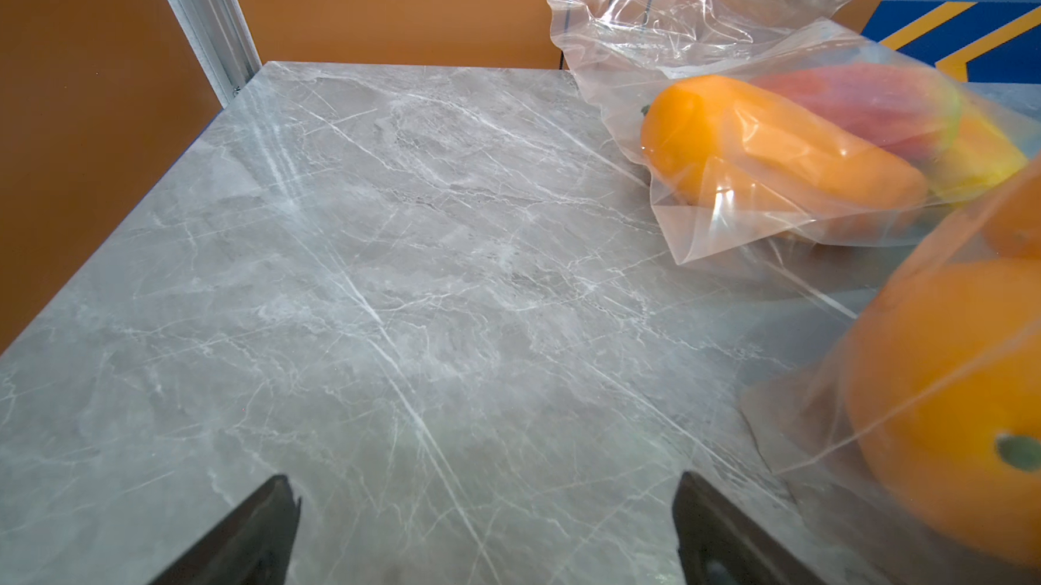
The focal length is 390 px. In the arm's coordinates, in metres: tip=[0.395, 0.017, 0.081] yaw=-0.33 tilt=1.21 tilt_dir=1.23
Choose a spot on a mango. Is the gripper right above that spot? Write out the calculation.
Mango: at (860, 105)
Where the gripper would land: (484, 549)
Gap right in the image ≈ 0.216 m
Gap up in the image ≈ 0.190 m
Image right, in the arm's axes = (cos(yaw), sin(yaw)) = (cos(-0.33), sin(-0.33)) = (0.946, -0.324)
Image up, in the arm's axes = (-sin(yaw), cos(yaw)) = (0.324, 0.946)
Move = gap right × image right + gap up × image up = 0.216 × (0.946, -0.324) + 0.190 × (0.324, 0.946) = (0.266, 0.110) m
Target = tip + move = (0.395, 0.017) + (0.266, 0.110) = (0.661, 0.127) m
Distance to move = √(0.266² + 0.110²) = 0.288 m
Lined up (within 0.02 m)? 0.288 ≥ 0.02, so no
